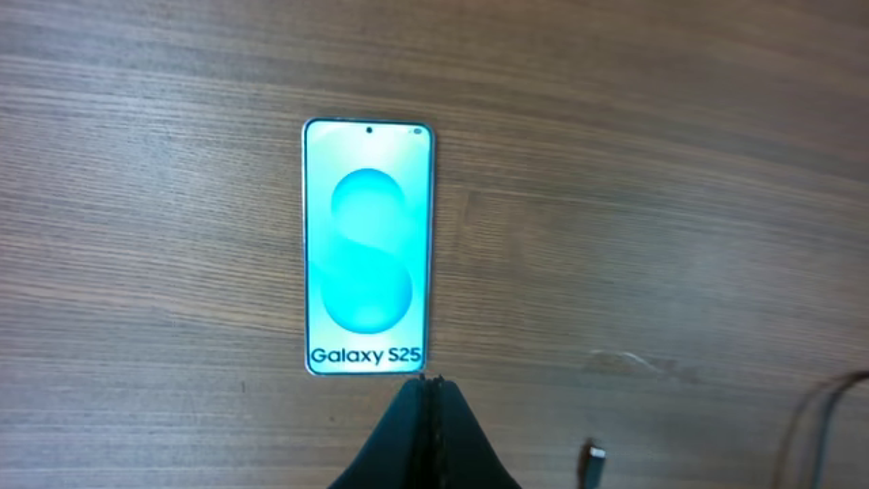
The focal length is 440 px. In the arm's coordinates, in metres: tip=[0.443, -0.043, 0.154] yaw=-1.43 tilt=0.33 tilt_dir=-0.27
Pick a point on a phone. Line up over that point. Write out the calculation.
Phone: pixel (367, 245)
Where the gripper would land: (396, 262)
Error right in the picture: about -0.017 m
Error up in the picture: about 0.010 m
Picture right, in the arm's axes = (cos(yaw), sin(yaw)) = (cos(-1.43), sin(-1.43)) = (0.140, -0.990)
Picture up, in the arm's axes = (-sin(yaw), cos(yaw)) = (0.990, 0.140)
Move = error right * picture right + error up * picture up = -0.017 * (0.140, -0.990) + 0.010 * (0.990, 0.140) = (0.008, 0.018) m
New position = tip + move = (0.443, -0.043) + (0.008, 0.018) = (0.451, -0.025) m
Length of the move = sqrt(0.008^2 + 0.018^2) = 0.01970 m
Already lined up (within 0.02 m)? 0.01970 < 0.02, so yes
